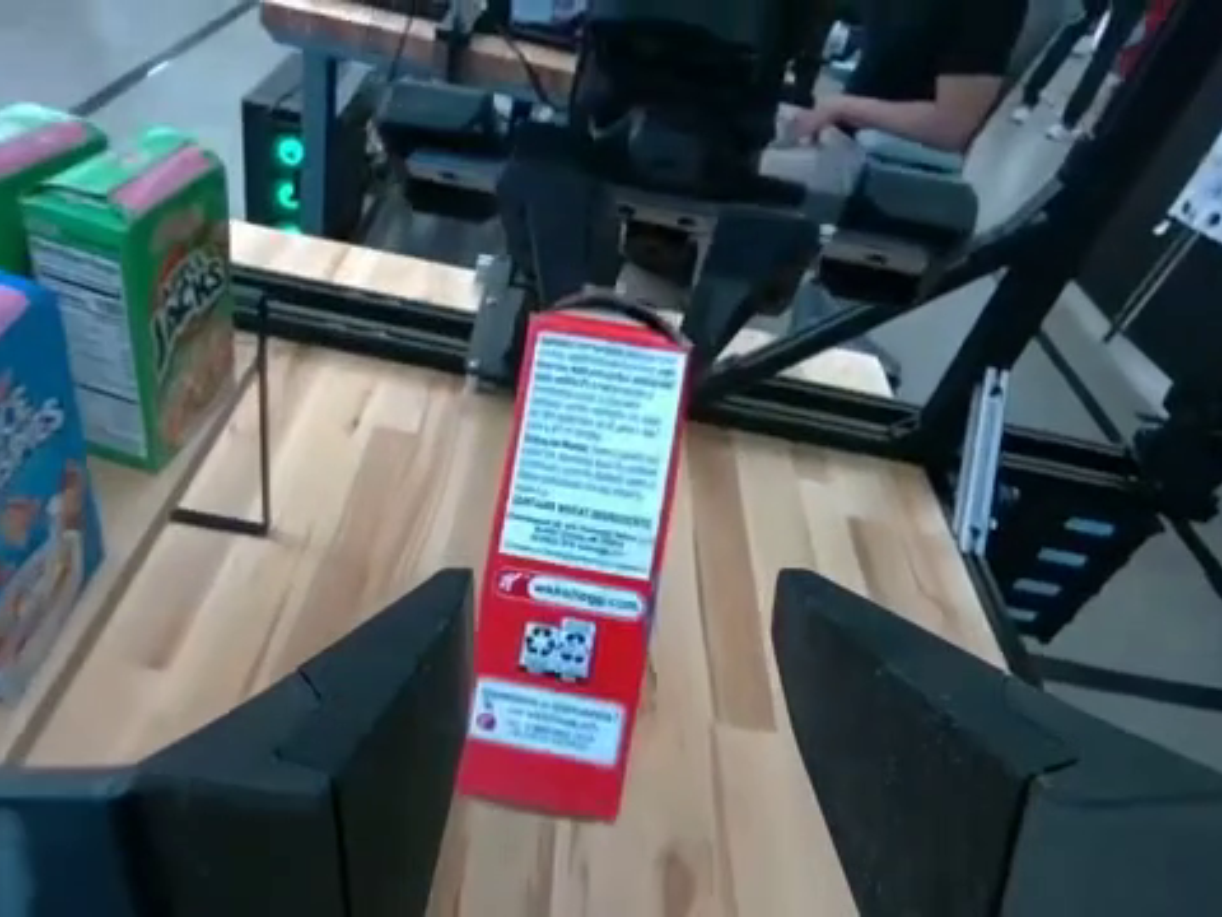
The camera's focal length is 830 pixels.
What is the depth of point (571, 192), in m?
0.242
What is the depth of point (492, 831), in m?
0.424
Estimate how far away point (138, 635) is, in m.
0.469
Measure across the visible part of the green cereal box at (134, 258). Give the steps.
Actual size ≈ 13.1 cm
Edge pixels: (118, 147), (165, 462)
Size in pixels = √((165 - 118)² + (462 - 147)²) = 318 px
